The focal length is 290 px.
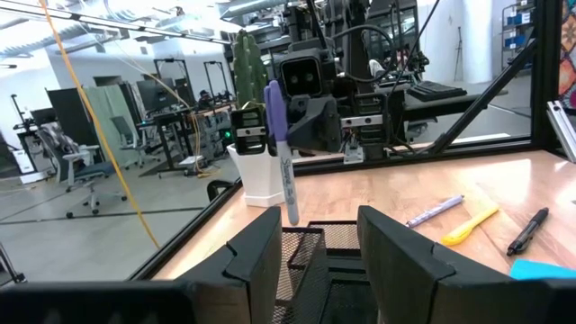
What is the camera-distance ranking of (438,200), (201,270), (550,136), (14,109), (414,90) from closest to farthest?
(201,270) → (438,200) → (550,136) → (414,90) → (14,109)

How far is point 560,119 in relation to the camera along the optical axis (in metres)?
0.587

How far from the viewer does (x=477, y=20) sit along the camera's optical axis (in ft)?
15.010

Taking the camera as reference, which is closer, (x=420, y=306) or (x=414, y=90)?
(x=420, y=306)

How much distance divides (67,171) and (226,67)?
301.4cm

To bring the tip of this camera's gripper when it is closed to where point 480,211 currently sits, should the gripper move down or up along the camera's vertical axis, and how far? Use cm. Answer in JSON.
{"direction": "down", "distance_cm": 5.5}

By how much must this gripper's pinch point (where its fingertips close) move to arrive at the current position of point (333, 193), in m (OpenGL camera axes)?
(0.085, -0.042, -0.534)

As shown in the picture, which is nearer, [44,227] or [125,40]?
[44,227]

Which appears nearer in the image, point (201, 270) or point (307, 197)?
point (201, 270)

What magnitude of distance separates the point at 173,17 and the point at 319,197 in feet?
17.376

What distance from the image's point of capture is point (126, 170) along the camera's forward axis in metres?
5.180

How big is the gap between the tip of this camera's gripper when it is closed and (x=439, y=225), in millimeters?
408

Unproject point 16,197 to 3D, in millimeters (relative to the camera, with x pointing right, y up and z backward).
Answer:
(-4163, -491, -4385)

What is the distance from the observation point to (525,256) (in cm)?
34.8

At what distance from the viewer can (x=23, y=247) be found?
2812mm

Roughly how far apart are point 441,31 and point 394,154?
191.83 inches

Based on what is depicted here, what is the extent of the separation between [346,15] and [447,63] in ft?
16.803

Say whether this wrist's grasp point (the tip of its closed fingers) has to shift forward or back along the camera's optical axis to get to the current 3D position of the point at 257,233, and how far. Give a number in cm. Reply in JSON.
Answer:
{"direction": "back", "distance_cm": 2.9}

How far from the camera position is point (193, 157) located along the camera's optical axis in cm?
428.8

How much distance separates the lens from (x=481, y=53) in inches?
186.52

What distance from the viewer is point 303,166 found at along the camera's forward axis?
81.1cm

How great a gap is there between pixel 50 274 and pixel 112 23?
3.769 metres

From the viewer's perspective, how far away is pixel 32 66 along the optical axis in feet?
15.115

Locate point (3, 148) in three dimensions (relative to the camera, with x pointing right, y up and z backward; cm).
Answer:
(-442.2, 25.1, -444.4)

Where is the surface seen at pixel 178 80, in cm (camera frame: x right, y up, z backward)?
(-180.9, 137.1, -469.8)

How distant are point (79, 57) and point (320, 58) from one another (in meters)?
5.793

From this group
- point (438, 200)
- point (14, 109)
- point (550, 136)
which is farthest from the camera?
point (14, 109)
